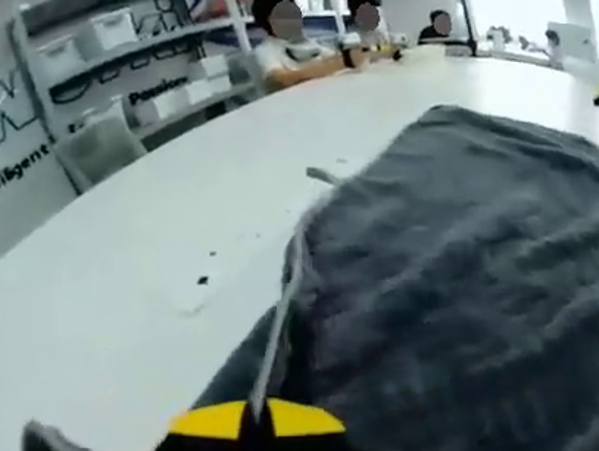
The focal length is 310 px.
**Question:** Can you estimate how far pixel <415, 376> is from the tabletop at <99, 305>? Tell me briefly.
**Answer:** Approximately 26.4 centimetres.

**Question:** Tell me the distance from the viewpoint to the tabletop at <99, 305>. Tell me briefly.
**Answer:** The tabletop at <99, 305> sits about 23.4 centimetres away.

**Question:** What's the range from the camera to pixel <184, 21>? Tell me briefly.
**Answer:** That's 226.7 centimetres.

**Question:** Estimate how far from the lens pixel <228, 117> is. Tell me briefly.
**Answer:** I'd estimate 80.0 centimetres.

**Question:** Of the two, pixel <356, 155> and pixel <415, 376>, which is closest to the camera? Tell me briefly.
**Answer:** Pixel <415, 376> is nearer the lens.

